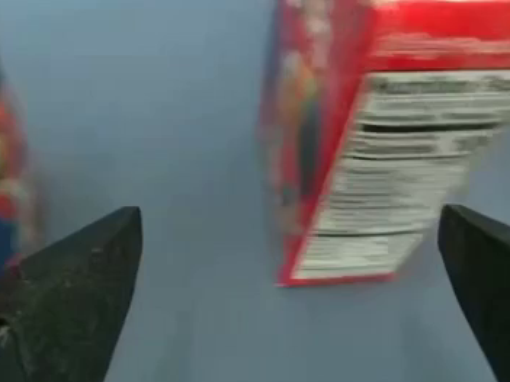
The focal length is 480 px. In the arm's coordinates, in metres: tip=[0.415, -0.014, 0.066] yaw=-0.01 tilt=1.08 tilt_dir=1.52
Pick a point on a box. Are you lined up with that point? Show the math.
Box: at (439, 2)
Spot straight below the gripper: (271, 338)
Error right in the image: about 0.013 m
Error up in the image: about 0.006 m
Image right, in the arm's axes = (cos(yaw), sin(yaw)) = (cos(-0.01), sin(-0.01)) = (1.000, -0.010)
Image up, in the arm's axes = (-sin(yaw), cos(yaw)) = (0.010, 1.000)
Move = error right * image right + error up * image up = 0.013 * (1.000, -0.010) + 0.006 * (0.010, 1.000) = (0.013, 0.006) m
Goal = tip + move = (0.415, -0.014) + (0.013, 0.006) = (0.428, -0.008) m
Distance to move = sqrt(0.013^2 + 0.006^2) = 0.014 m
Lined up (within 0.02 m)? 0.014 < 0.02, so yes
